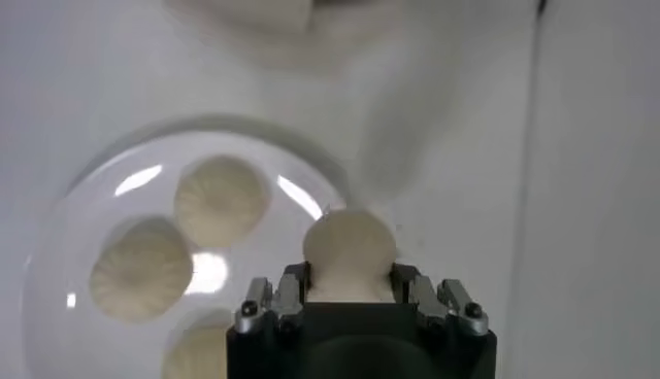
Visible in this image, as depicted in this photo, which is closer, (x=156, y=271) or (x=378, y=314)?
(x=378, y=314)

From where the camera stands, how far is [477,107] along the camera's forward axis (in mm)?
472

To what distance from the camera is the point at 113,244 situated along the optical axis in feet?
1.186

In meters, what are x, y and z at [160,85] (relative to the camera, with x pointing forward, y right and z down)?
(0.385, -0.199, -0.120)

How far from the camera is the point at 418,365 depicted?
0.124 m

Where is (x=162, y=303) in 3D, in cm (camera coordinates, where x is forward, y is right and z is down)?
(37.2, -19.0, 12.5)

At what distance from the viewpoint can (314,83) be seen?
0.418 meters

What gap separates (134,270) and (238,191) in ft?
0.460

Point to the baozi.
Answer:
(349, 247)

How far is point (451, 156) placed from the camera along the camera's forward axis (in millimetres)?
462

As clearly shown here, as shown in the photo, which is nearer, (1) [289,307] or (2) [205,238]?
(1) [289,307]

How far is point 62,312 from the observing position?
349mm

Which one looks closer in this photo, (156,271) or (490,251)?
(156,271)

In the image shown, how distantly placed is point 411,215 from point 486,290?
5.69 inches

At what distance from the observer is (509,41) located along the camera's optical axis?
0.480m

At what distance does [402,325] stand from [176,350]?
1.068 ft

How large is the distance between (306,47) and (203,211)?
9.13 inches

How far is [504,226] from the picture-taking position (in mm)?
462
